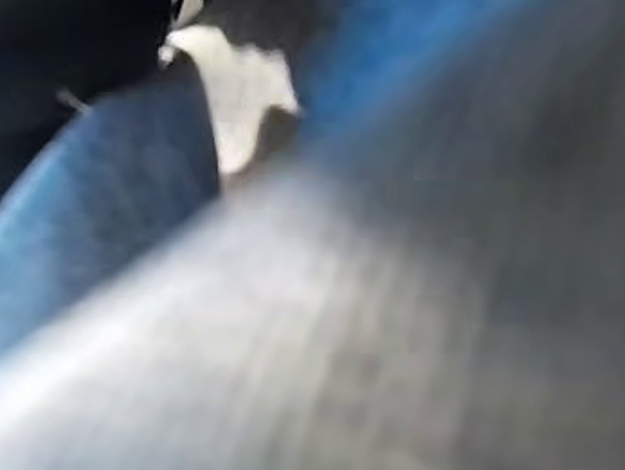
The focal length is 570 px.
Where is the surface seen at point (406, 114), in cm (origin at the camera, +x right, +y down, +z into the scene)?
(1.0, -1.3, 6.1)

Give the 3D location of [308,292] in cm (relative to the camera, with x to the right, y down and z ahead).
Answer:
(0.0, 0.5, 5.0)

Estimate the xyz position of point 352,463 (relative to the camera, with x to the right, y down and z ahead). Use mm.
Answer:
(3, 17, 41)

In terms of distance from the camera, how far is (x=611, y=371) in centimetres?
4.4

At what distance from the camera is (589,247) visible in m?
0.050

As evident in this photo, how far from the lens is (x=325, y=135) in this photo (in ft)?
0.221

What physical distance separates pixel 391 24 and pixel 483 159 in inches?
0.99

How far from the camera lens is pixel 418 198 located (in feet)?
0.181

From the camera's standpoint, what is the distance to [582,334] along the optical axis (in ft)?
0.150

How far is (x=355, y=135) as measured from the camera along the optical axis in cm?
6.2

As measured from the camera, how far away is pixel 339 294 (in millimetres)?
50

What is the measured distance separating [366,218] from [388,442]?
21mm

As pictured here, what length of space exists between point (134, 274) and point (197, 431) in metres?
0.025

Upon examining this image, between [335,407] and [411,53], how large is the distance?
42mm

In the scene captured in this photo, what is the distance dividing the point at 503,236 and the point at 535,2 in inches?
1.09

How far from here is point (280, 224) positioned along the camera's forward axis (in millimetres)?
56

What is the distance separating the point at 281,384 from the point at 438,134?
3.0 cm

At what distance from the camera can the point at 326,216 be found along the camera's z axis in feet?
0.182
